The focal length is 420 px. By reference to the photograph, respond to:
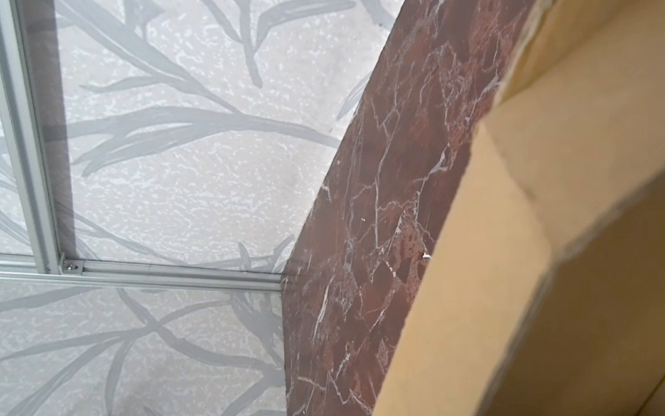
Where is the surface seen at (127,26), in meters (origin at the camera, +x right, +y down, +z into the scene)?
(-0.228, -0.194, 0.561)

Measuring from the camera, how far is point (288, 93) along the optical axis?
63.8cm

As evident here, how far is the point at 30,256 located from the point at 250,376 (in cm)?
42.2

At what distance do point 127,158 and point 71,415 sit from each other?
1.298ft

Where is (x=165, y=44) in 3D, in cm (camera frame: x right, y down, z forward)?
(-19.3, -18.4, 57.9)

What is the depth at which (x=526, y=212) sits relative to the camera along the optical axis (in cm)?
6.0

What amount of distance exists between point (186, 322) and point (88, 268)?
0.189m

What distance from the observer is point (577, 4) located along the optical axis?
0.212ft

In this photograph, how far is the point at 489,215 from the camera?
0.228 ft

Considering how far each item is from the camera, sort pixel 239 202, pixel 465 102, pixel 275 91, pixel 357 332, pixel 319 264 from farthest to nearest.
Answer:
1. pixel 239 202
2. pixel 319 264
3. pixel 275 91
4. pixel 357 332
5. pixel 465 102

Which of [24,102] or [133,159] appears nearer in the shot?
[24,102]

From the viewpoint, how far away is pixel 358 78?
62.1 cm

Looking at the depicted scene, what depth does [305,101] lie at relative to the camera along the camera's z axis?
64.9 cm

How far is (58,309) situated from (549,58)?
93.7 cm

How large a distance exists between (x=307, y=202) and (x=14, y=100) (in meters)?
0.409

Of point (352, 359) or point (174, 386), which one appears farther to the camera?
point (174, 386)

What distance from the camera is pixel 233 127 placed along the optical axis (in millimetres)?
678

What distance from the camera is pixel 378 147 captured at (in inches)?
20.43

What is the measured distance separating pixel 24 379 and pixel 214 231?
1.153 ft

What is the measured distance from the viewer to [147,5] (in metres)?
0.544

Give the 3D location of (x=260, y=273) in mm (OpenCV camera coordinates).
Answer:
(-147, 137, 964)

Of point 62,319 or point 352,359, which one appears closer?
point 352,359

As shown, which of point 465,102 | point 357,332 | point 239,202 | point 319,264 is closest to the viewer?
point 465,102
